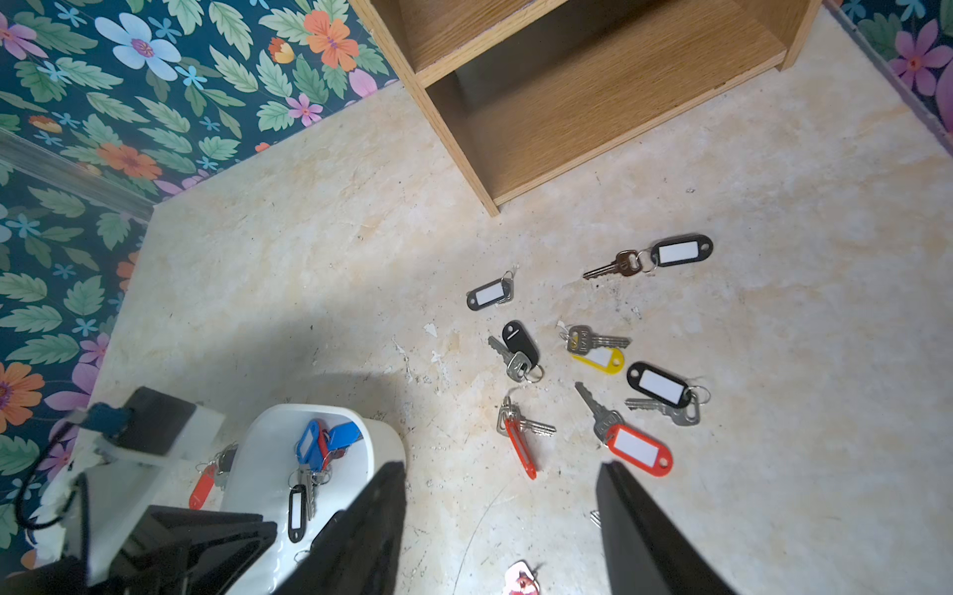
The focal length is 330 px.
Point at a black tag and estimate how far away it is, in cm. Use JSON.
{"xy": [517, 339], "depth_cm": 32.1}
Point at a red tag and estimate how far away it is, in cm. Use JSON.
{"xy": [206, 480], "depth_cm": 41.1}
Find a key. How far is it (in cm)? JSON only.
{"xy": [583, 339], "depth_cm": 30.1}
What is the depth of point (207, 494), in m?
0.404
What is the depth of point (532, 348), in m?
0.313
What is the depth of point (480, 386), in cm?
32.1
